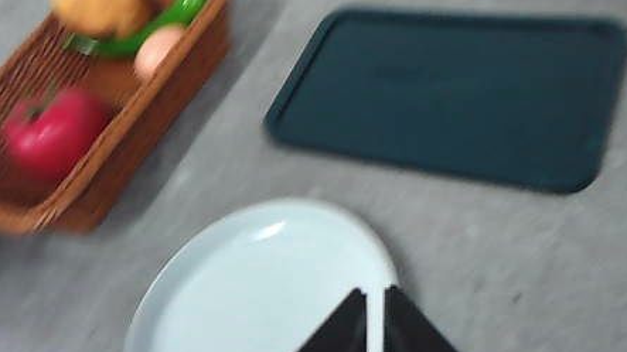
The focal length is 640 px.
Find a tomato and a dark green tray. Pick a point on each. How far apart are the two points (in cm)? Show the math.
Tomato: pixel (51, 132), depth ~ 50.7 cm
Dark green tray: pixel (504, 99), depth ~ 47.5 cm
Difference across the image ~ 35.2 cm
Depth difference = 50.7 - 47.5 = 3.2 cm
Distance = sqrt(difference across the image**2 + depth difference**2) = sqrt(35.2**2 + 3.2**2) = 35.3 cm
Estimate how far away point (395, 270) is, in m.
0.419
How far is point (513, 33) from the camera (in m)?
0.515
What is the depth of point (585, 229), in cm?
39.9
